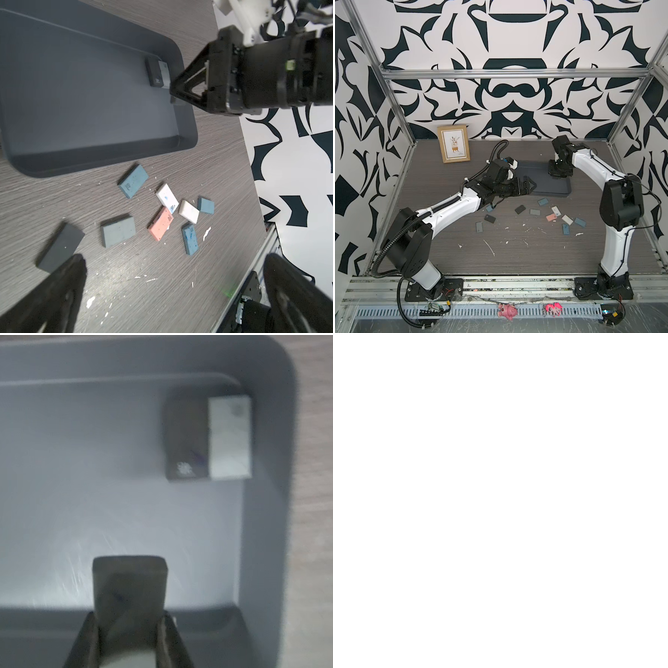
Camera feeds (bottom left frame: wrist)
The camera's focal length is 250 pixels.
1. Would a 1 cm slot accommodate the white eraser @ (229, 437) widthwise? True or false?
false
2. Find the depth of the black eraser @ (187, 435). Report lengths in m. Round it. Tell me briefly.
The distance from the camera to the black eraser @ (187, 435) is 0.15 m.
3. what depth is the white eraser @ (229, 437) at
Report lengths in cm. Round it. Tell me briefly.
The white eraser @ (229, 437) lies at roughly 15 cm from the camera.
